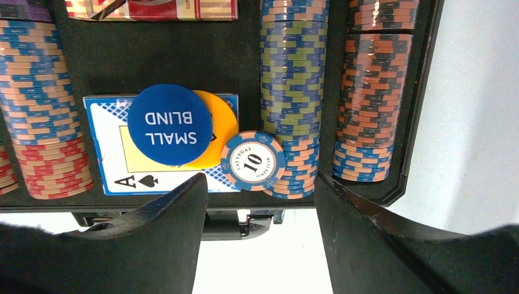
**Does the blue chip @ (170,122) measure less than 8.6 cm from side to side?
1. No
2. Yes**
2

